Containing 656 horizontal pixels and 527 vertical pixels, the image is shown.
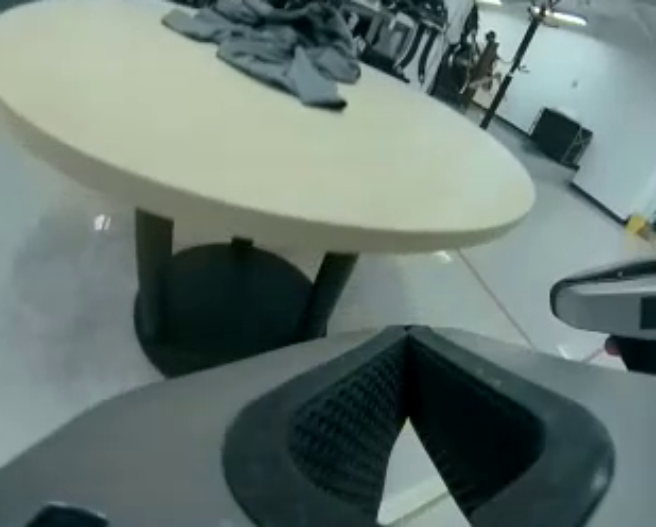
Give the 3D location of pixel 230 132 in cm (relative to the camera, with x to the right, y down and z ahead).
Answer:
(-8.1, -9.9, 24.0)

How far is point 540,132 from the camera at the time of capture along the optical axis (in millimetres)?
3959

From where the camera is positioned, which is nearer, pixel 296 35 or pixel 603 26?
pixel 296 35

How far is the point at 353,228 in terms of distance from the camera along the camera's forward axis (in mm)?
200

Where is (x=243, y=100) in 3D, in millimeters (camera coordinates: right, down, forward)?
(-93, -160, 301)

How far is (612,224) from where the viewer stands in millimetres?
3156

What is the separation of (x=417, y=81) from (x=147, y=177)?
207.2 centimetres

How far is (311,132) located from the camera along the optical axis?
291 millimetres

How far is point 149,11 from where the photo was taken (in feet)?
1.671

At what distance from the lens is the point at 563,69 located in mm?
3700

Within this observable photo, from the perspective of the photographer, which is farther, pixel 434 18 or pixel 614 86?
pixel 614 86

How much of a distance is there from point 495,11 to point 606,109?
3.335m

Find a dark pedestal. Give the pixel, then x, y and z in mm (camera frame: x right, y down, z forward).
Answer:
[221, 300], at (-328, 121, 1028)

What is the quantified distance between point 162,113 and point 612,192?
5.331 m

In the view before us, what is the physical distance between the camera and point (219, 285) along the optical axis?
3.494 ft

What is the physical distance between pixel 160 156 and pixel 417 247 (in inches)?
7.26

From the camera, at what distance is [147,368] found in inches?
32.16

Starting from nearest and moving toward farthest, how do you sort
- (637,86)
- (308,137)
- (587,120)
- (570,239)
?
(308,137), (570,239), (637,86), (587,120)
